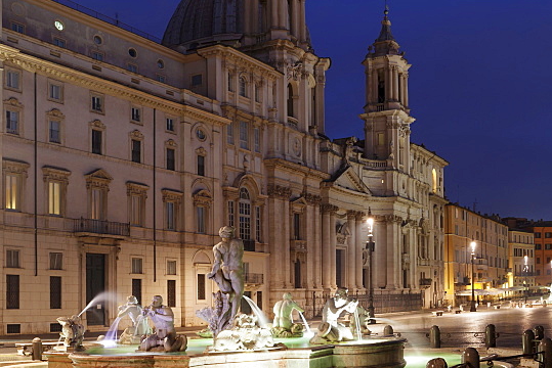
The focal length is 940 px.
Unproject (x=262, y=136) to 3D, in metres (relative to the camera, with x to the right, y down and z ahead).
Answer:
(-0.92, -3.29, 65.13)

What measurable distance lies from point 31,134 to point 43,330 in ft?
30.7

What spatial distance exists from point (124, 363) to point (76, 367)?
4.50 ft

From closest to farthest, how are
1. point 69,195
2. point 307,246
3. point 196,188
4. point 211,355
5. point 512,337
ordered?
point 211,355 → point 512,337 → point 69,195 → point 196,188 → point 307,246

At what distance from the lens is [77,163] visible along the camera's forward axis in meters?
48.2

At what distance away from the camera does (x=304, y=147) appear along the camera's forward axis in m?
71.6

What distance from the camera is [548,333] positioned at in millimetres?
37186

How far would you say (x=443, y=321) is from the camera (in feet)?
177

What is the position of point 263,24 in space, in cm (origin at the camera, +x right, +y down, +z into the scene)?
(-96, -1246, 7308)

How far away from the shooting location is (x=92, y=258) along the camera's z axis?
161 ft

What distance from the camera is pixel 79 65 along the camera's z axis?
48836 mm

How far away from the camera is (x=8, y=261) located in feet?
143

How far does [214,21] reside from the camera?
7883 cm

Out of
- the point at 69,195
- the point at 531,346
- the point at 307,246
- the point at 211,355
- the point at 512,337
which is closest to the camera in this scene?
the point at 211,355

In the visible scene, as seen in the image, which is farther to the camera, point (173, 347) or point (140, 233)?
point (140, 233)

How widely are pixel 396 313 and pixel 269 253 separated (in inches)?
641

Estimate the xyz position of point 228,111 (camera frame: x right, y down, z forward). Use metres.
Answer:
(-3.03, -4.65, 60.58)

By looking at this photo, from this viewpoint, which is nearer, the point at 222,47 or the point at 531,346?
the point at 531,346

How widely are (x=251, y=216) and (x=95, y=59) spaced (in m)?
18.0

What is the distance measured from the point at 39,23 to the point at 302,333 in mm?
30149

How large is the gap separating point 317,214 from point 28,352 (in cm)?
4624

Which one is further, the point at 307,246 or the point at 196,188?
the point at 307,246

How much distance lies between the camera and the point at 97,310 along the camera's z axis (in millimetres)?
50040
